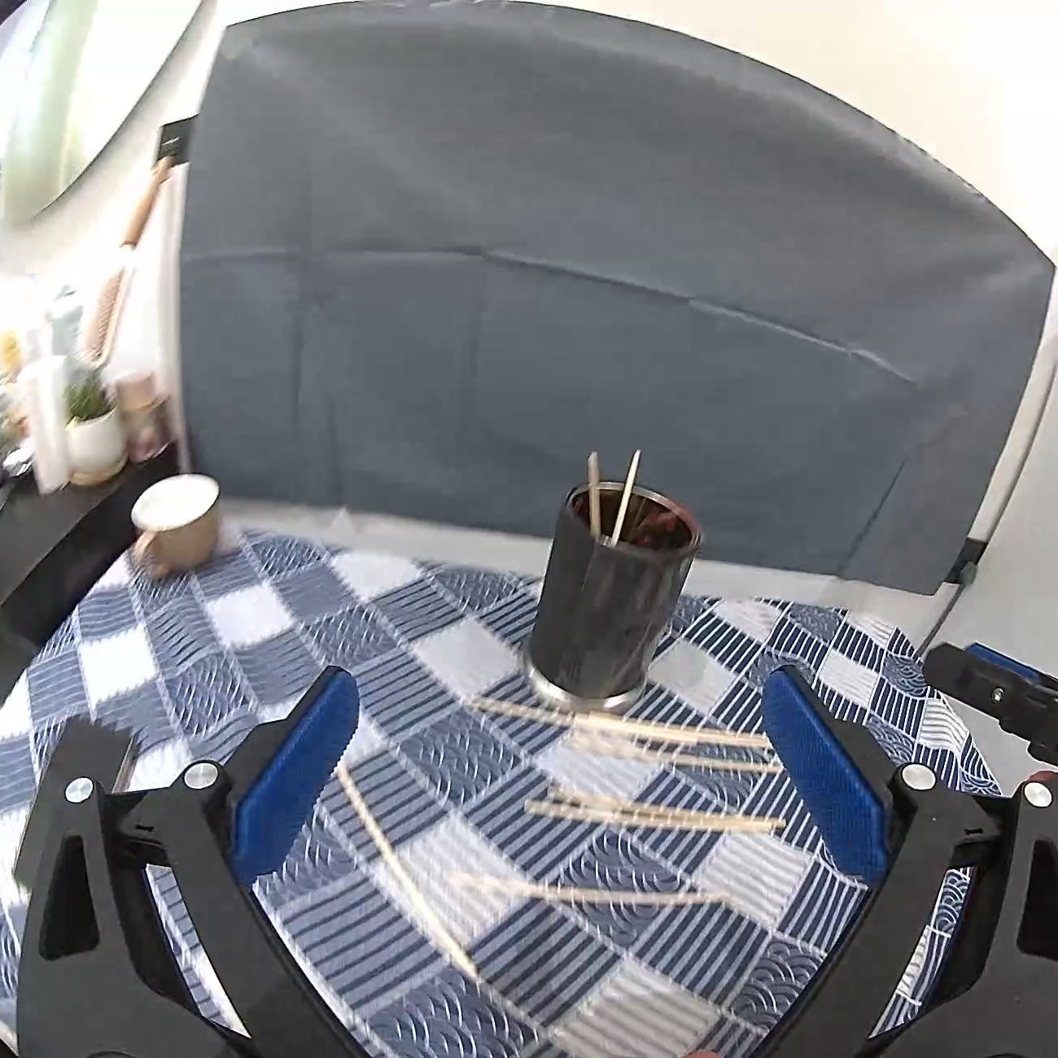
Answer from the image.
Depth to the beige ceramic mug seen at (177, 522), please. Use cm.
39.2 centimetres.
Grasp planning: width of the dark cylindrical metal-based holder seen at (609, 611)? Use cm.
10.2 centimetres.
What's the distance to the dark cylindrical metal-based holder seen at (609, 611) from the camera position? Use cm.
35.3 centimetres.
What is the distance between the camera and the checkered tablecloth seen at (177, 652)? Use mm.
335 millimetres.
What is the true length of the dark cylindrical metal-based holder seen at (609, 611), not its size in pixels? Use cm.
19.3 centimetres.
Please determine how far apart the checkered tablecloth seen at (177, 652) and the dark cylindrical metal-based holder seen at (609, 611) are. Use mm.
374 millimetres.
